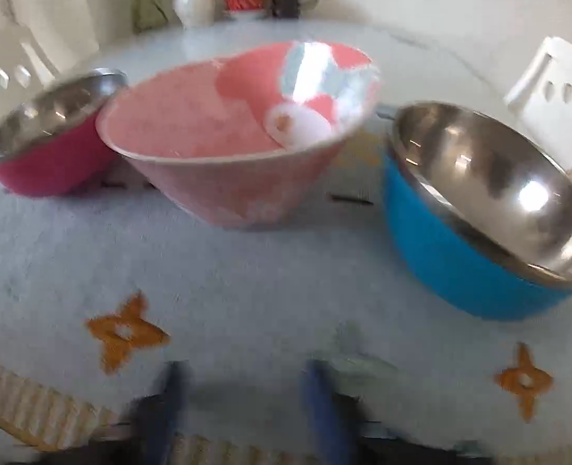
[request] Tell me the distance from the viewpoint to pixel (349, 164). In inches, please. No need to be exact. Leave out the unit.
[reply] 9
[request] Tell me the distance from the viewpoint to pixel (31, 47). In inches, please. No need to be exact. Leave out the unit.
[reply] 19
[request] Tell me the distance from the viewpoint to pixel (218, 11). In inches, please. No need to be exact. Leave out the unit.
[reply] 25
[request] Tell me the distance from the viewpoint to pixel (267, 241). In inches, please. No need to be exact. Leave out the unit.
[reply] 7
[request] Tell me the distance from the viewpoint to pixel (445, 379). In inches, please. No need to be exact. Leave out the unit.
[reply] 5
